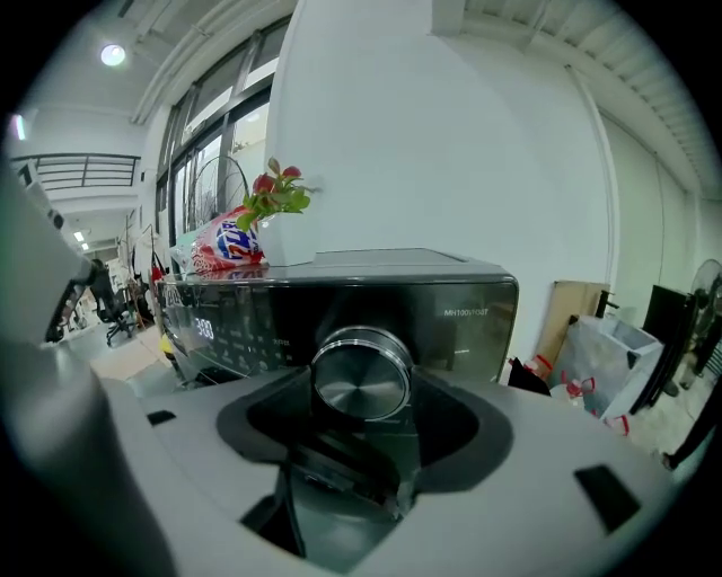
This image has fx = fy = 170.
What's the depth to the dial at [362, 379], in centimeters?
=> 9.5 centimeters
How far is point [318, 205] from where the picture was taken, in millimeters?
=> 892 millimeters
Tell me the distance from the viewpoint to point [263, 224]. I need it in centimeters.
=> 20.8 centimeters
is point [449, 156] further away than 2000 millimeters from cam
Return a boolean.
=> false
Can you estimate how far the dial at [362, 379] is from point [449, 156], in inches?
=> 39.5 inches
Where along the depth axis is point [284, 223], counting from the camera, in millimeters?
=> 194 millimeters
